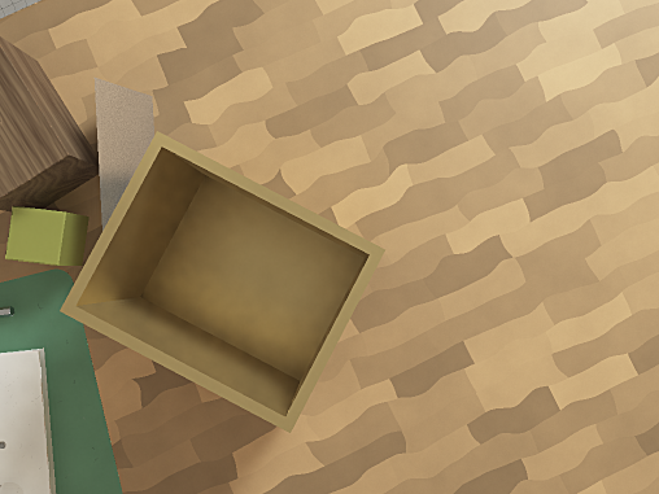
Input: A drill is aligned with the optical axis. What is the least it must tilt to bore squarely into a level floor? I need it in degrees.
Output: 3
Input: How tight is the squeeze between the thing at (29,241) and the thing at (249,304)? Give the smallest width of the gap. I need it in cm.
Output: 5.1
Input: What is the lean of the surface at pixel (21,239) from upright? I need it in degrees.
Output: 90
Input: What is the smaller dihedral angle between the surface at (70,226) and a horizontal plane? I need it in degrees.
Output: 89
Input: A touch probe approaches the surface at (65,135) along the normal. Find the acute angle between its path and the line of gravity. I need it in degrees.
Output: 90
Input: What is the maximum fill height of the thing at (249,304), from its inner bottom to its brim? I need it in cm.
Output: 11.6
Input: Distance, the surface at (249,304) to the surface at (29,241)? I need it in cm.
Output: 17.8
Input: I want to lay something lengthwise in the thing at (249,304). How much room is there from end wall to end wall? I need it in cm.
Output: 15.2
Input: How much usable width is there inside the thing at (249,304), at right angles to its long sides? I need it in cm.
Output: 11.6
